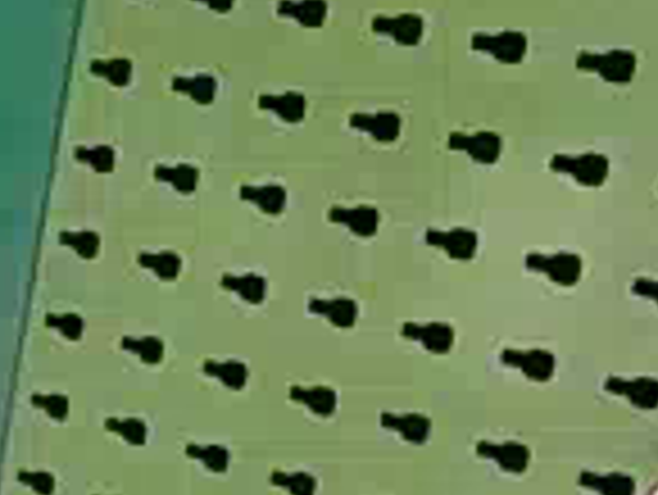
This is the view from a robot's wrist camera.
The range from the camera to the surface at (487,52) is 21.5 in.
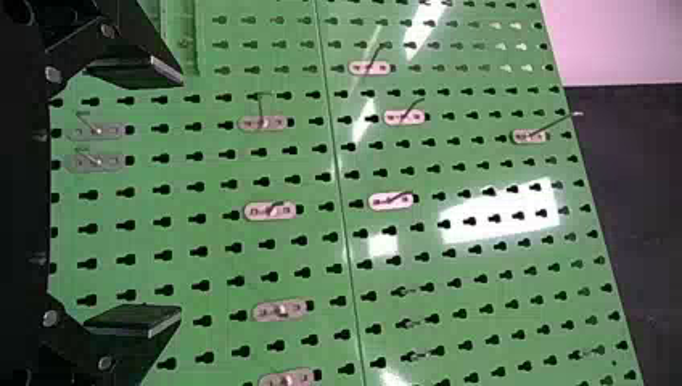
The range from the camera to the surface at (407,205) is 24.5 in.
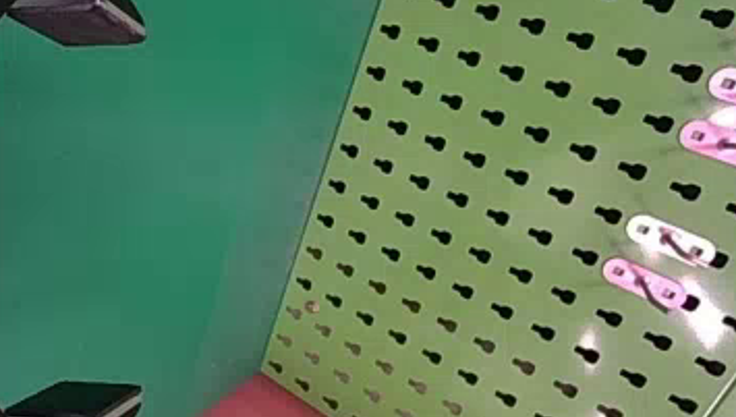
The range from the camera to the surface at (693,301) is 18.9 in.
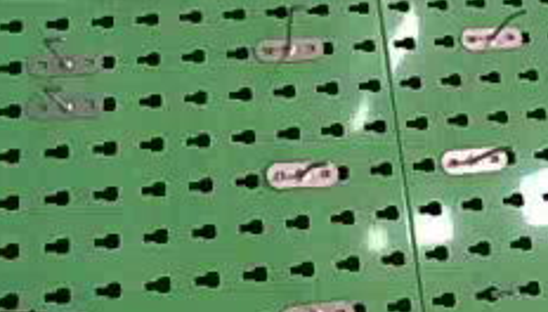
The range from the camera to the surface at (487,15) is 25.3 in.
